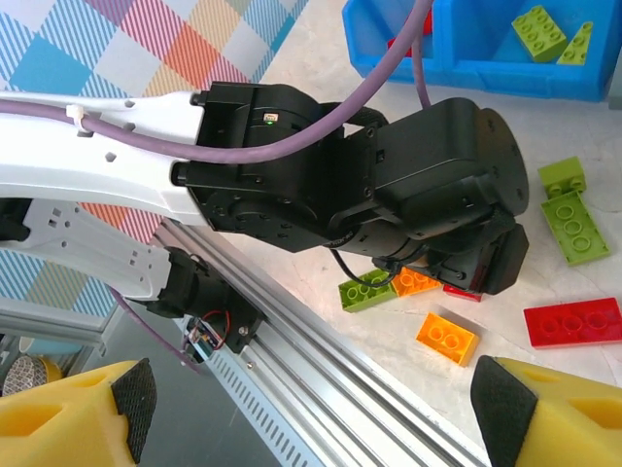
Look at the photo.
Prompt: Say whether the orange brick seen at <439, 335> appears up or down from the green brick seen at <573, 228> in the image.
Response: down

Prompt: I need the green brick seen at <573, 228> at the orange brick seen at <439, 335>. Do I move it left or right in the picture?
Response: left

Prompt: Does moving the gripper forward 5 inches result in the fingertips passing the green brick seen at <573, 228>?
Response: No.

